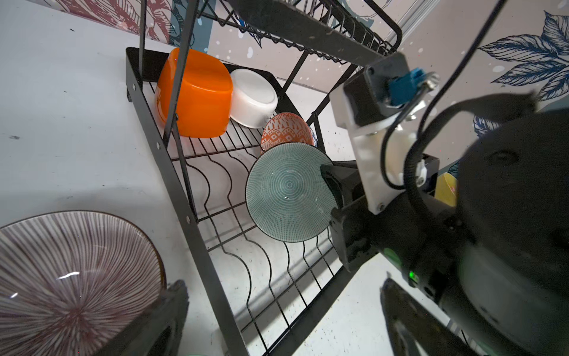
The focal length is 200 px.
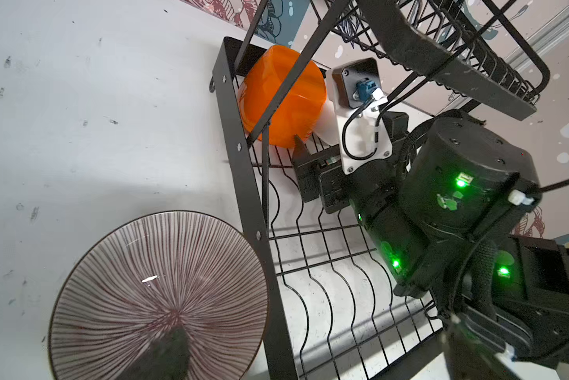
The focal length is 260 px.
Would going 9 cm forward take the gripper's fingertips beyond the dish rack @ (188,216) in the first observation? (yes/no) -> no
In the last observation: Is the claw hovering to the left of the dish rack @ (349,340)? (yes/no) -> yes
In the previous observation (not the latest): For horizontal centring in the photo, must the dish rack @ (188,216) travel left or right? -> right
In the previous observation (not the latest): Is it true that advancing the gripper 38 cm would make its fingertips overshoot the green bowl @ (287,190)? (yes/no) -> yes
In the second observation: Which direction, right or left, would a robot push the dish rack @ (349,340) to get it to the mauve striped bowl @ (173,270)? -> left
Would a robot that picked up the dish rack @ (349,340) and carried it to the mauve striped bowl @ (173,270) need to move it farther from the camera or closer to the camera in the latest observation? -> closer
